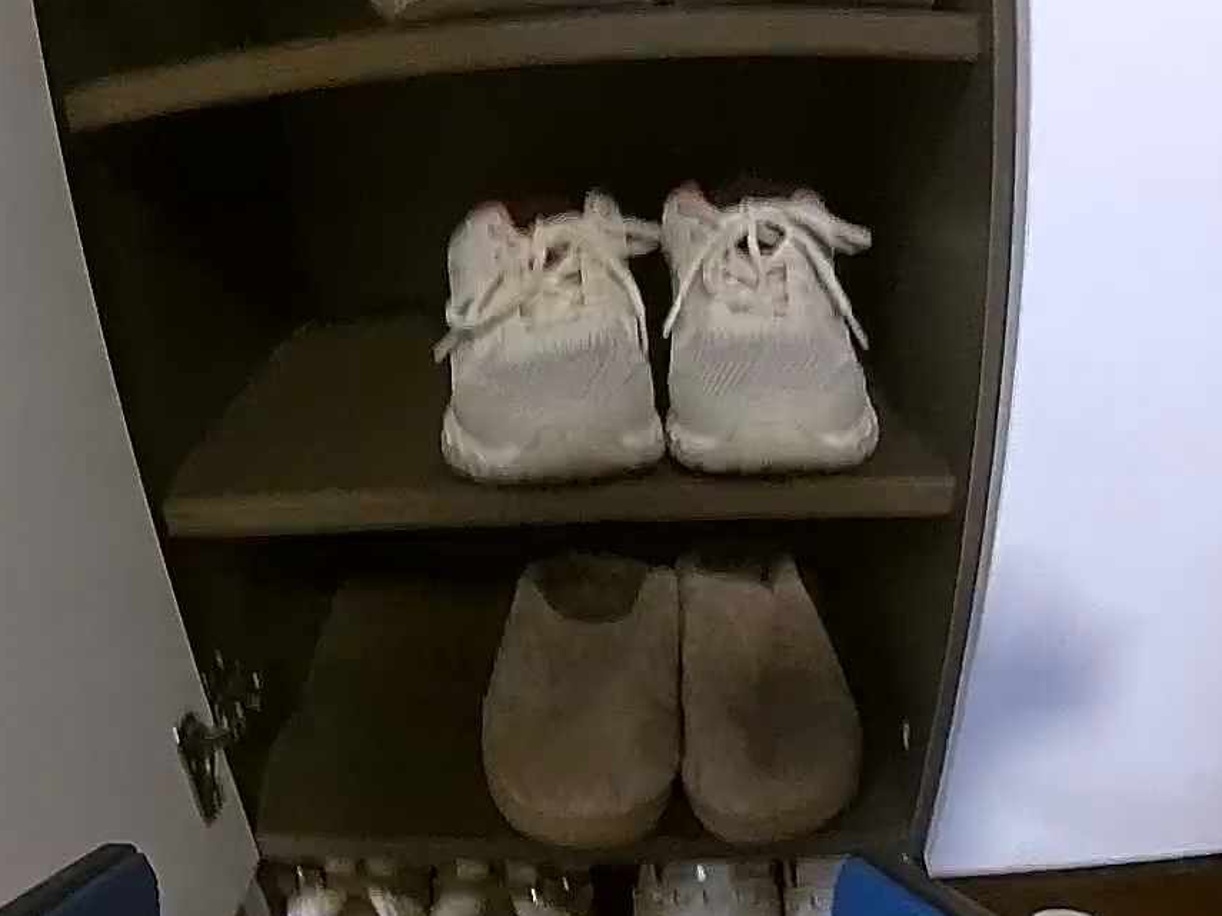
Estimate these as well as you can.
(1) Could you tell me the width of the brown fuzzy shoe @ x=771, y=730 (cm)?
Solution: 9.8 cm
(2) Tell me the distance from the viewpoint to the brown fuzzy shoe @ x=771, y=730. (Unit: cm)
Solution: 57.5 cm
